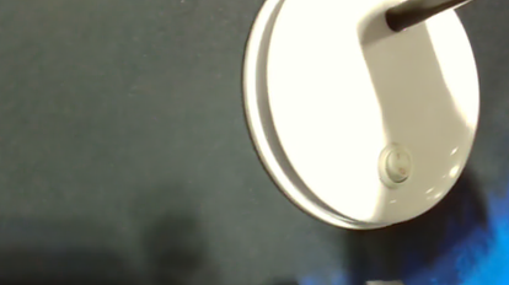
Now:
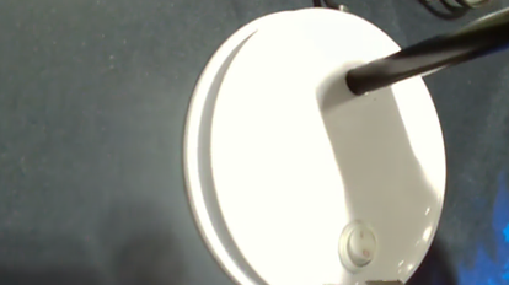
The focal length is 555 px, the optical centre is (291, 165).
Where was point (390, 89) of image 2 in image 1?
[424, 23]
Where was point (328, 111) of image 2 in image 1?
[368, 45]
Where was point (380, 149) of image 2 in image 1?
[416, 81]
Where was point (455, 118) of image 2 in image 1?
[489, 58]
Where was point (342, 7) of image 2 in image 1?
out of view
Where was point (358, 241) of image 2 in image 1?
[395, 161]
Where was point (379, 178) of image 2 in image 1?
[415, 108]
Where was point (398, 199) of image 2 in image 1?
[433, 127]
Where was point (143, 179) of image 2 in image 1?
[209, 106]
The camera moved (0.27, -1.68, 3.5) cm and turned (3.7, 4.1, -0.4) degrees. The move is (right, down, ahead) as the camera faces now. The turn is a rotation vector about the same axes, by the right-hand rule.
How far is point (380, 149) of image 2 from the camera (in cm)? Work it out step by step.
In image 1: (416, 81)
Lens distortion: small
Corrected for the turn = (416, 81) rotated by (-3.7, -4.1, 0.4) degrees = (375, 119)
Parallax in y = 119 - 149 = -30 px
Pixels from centre = 119 - 165 = -46 px
Depth = (focal length × move down - pixels from centre × move ahead) / parallax = (555 × (-1.68) - (-46) × 3.5) / (-30) = (-932.4 - (-161)) / (-30) = -771.4 / (-30) = 25.7 cm
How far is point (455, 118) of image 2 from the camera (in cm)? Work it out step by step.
In image 1: (489, 58)
Lens distortion: small
Corrected for the turn = (489, 58) rotated by (-3.7, -4.1, 0.4) degrees = (444, 98)
Parallax in y = 98 - 118 = -20 px
Pixels from centre = 98 - 165 = -67 px
Depth = (focal length × move down - pixels from centre × move ahead) / parallax = (555 × (-1.68) - (-67) × 3.5) / (-20) = (-932.4 - (-234.5)) / (-20) = -697.9 / (-20) = 34.9 cm
